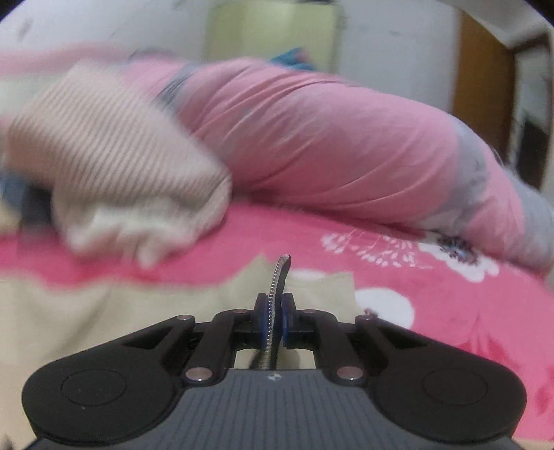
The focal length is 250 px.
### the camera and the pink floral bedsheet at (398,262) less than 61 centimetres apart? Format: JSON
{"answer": true}

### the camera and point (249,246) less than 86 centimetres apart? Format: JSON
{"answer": true}

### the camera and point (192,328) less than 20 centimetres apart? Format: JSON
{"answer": true}

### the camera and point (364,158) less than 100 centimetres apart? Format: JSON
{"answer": true}

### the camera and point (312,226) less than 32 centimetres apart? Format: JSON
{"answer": false}

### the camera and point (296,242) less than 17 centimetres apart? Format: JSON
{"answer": false}

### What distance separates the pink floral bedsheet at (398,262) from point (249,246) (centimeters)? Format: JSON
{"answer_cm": 24.6}

